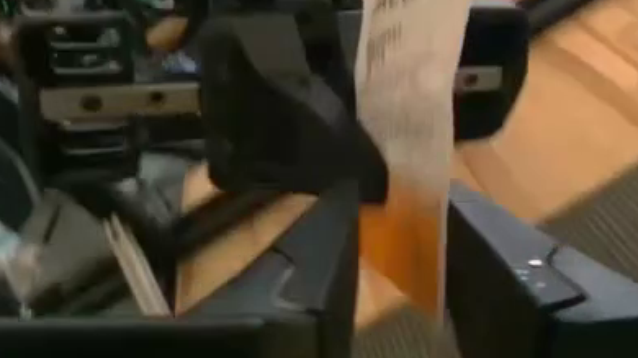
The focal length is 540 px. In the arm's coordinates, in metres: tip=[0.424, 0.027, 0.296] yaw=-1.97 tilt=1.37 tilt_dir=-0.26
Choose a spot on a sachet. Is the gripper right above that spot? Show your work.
Sachet: at (411, 71)
Going straight down, the gripper lands at: (417, 224)
Gap right in the picture ≈ 0.013 m
Gap up in the picture ≈ 0.015 m
Picture right, in the arm's axes = (cos(yaw), sin(yaw)) = (cos(-1.97), sin(-1.97)) = (-0.389, -0.921)
Picture up, in the arm's axes = (-sin(yaw), cos(yaw)) = (0.921, -0.389)
Move = gap right × picture right + gap up × picture up = 0.013 × (-0.389, -0.921) + 0.015 × (0.921, -0.389) = (0.009, -0.018) m
New position = tip + move = (0.424, 0.027) + (0.009, -0.018) = (0.433, 0.009) m
Distance to move = √(0.009² + (-0.018)²) = 0.02012 m
Lined up (within 0.02 m)? 0.02012 ≥ 0.02, so no
